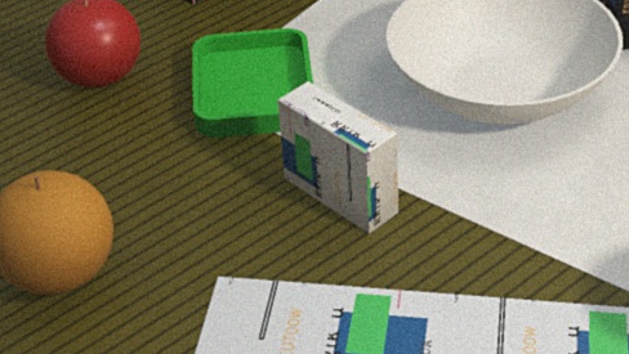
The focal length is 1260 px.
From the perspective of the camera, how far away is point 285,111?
863 mm

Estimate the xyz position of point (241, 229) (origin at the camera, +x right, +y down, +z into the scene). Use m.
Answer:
(-0.050, 0.036, 0.871)

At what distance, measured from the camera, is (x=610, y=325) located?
78.7 centimetres

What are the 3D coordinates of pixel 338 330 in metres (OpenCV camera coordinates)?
(0.015, 0.096, 0.796)

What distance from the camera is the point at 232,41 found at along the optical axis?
3.356 ft

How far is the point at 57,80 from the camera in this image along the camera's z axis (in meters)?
1.016

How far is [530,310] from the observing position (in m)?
0.800

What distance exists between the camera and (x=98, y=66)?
96.7 cm

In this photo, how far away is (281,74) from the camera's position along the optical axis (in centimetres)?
100.1

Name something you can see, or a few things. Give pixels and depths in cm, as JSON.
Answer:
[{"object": "tray", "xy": [246, 80], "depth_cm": 99.6}, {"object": "box", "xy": [339, 156], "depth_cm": 84.0}]

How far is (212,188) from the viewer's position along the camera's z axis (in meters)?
0.906
